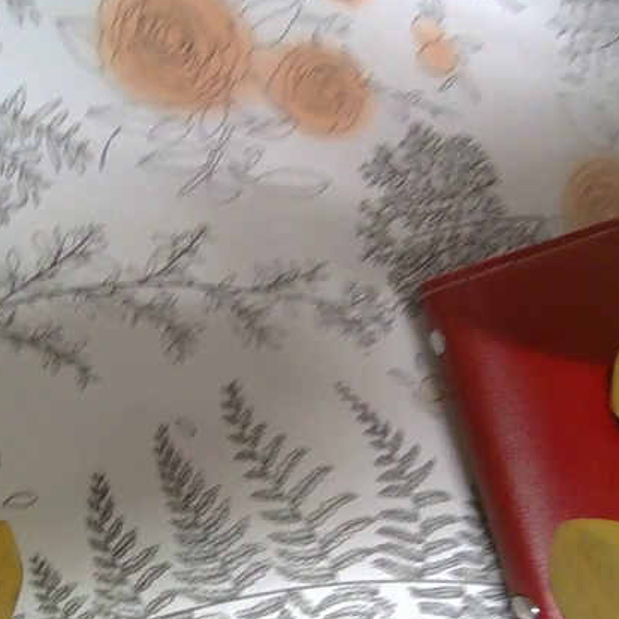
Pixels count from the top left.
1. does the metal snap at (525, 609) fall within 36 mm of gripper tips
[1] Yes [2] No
[2]
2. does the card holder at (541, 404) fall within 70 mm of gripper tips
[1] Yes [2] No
[2]
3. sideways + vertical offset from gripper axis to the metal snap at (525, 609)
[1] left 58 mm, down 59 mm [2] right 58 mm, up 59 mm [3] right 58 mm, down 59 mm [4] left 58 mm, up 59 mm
[3]
